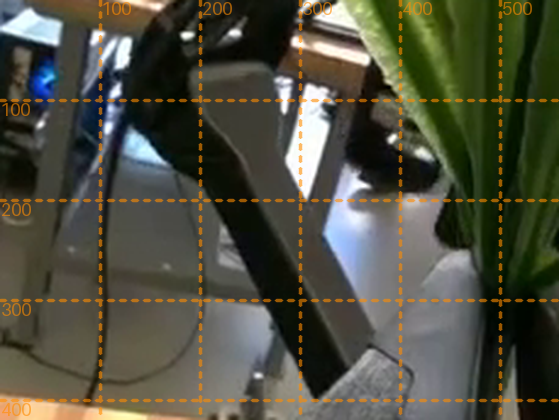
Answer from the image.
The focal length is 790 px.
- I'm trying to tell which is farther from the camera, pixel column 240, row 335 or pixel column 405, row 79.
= pixel column 240, row 335
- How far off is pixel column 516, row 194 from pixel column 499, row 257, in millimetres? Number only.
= 8
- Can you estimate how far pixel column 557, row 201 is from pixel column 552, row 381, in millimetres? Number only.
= 25
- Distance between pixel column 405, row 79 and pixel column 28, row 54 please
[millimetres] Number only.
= 2335
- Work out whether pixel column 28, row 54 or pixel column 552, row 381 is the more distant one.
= pixel column 28, row 54
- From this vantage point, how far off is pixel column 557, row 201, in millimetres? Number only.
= 92
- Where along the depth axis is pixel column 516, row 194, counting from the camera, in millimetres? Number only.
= 91
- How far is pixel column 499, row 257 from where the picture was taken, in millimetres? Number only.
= 94
